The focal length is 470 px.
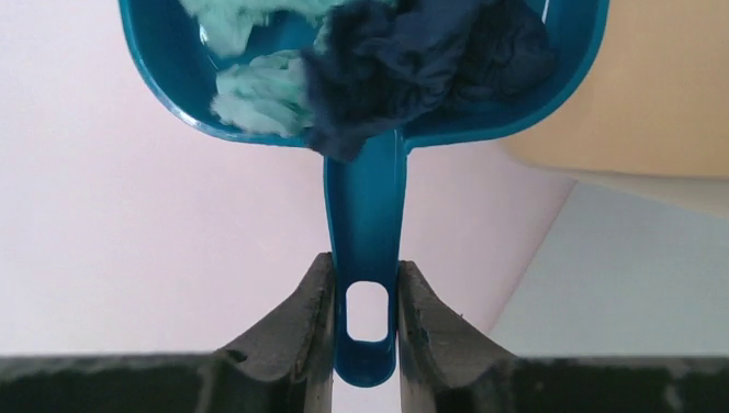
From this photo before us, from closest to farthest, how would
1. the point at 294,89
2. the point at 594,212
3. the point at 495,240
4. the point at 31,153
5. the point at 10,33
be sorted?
the point at 294,89 < the point at 10,33 < the point at 31,153 < the point at 594,212 < the point at 495,240

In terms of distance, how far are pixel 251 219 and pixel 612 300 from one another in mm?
340

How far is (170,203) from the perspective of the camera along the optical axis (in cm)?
44.2

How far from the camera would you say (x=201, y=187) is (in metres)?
0.441

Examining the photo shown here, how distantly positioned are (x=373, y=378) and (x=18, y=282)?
1.498 ft

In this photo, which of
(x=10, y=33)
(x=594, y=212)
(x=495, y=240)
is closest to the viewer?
(x=10, y=33)

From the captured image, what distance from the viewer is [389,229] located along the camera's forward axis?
0.125m

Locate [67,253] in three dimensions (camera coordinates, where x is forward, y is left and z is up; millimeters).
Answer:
(446, 277, -44)

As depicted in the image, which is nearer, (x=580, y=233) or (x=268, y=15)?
(x=268, y=15)

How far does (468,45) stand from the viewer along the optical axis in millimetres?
114

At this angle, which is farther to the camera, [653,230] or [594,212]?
[594,212]

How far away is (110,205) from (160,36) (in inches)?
14.37

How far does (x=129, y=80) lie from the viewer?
0.391m

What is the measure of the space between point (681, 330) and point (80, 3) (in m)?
0.514

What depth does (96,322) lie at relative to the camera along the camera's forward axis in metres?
0.484

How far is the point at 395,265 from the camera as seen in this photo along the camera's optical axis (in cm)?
12.8

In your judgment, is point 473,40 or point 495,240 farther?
point 495,240

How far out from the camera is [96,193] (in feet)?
1.399

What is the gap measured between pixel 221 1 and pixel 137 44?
0.022 m

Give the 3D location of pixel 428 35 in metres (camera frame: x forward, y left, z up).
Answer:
(0.101, -0.014, 0.037)

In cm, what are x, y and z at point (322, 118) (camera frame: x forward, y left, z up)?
(10.6, 0.9, 2.0)

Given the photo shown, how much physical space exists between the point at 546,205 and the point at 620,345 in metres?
0.167

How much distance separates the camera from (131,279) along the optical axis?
18.51 inches
